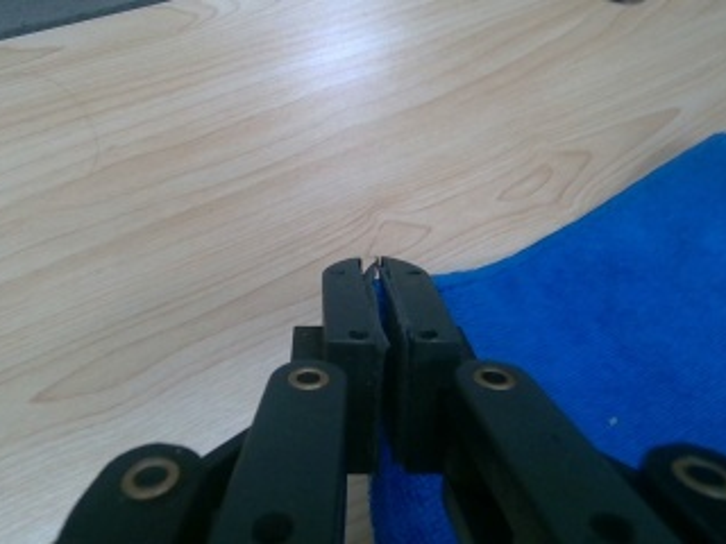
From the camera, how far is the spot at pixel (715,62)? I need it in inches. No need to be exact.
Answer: 12 inches, roughly.
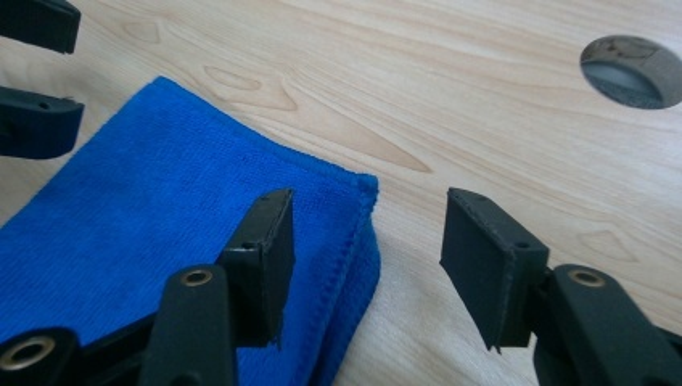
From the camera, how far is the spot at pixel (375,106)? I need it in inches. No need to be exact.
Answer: 7 inches, roughly.
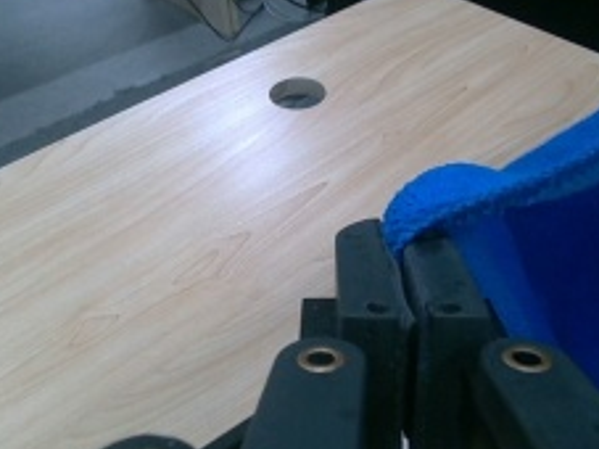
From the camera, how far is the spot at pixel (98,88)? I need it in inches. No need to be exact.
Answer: 61 inches, roughly.
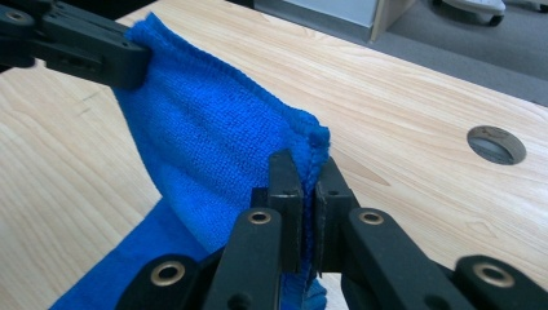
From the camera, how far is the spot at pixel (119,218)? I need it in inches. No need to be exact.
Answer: 9 inches, roughly.
